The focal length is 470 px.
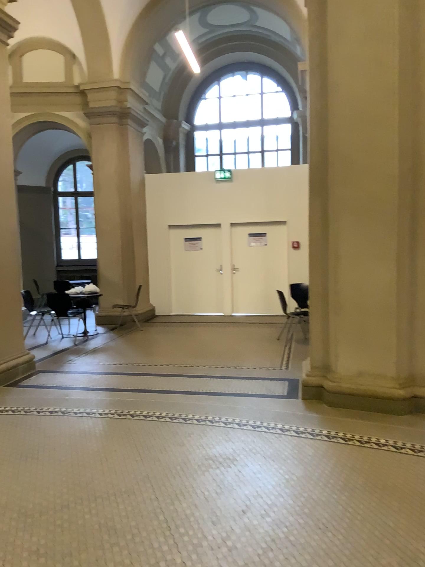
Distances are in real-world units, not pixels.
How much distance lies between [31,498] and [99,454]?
0.66m

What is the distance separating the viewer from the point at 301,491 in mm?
2875

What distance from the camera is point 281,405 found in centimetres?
441

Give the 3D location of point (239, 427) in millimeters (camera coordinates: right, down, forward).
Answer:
(211, 1198, 3893)

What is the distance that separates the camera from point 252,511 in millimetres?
2682

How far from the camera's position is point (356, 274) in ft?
13.9

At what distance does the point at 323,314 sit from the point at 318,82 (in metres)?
2.16

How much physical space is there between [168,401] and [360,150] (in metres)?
2.91

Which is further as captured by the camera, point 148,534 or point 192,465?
point 192,465

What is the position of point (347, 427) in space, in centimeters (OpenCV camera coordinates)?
(109, 118, 384)

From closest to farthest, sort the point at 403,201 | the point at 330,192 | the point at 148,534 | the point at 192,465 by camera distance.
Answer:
the point at 148,534, the point at 192,465, the point at 403,201, the point at 330,192

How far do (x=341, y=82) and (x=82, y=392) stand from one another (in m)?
3.87

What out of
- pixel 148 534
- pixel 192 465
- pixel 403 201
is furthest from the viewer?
pixel 403 201

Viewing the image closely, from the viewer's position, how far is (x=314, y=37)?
4.27 metres

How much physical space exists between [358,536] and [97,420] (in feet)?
8.08

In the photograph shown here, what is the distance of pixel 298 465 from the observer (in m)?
3.22

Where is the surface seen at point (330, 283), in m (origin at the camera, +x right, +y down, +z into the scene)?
(1.12, 0.02, 4.53)

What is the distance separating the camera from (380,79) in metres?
4.05

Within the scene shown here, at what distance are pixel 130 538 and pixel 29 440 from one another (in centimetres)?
166

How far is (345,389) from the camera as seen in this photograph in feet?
14.2

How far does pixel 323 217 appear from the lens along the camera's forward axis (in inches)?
177

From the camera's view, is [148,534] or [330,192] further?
[330,192]

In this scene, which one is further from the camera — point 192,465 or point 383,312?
point 383,312
